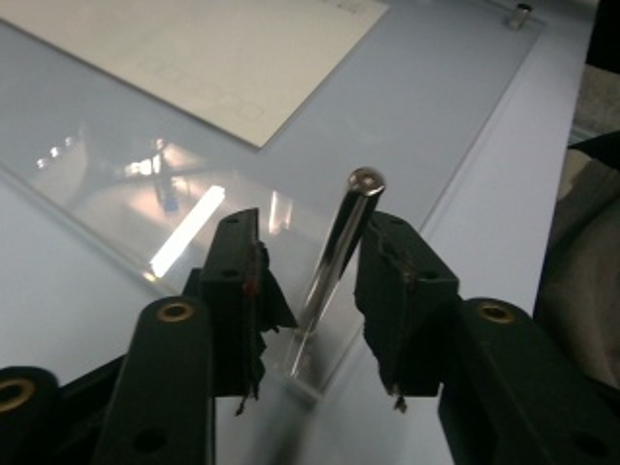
1. From the camera, how far is the polished steel pin @ (340, 248)? Roughly is fine.
Approximately 8 cm.
2. camera to pixel (609, 90) distance pls
Roughly is fine.
Roughly 124 cm from the viewpoint.
3. Give the depth of pixel (256, 78) relative to the camera. Roughly is fine.
Looks like 19 cm.
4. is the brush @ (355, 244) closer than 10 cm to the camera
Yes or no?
There isn't a brush in this view.
